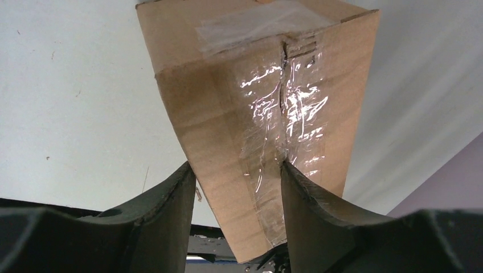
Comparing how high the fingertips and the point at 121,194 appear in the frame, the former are higher.
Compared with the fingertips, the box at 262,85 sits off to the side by 1cm to the right.
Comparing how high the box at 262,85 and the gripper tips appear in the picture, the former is higher.
